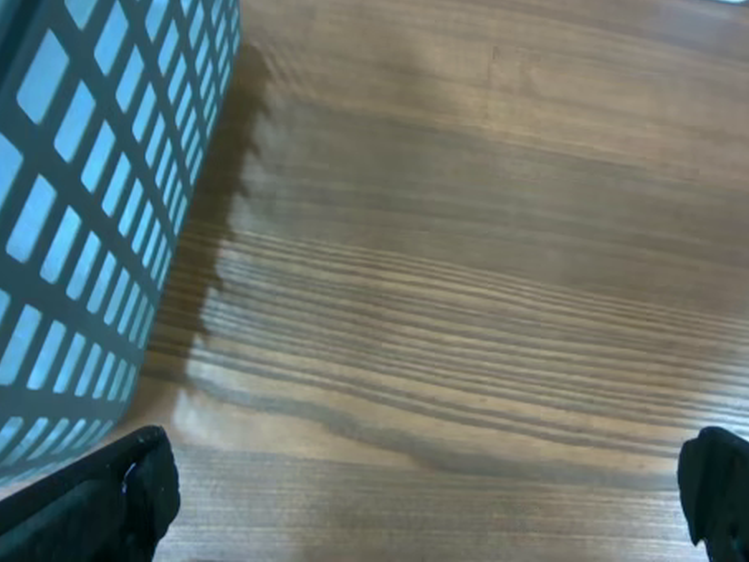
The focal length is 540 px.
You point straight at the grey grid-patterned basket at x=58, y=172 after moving 13.1 centimetres to the left and 2.0 centimetres up.
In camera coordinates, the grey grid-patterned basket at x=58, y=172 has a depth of 18.5 centimetres.
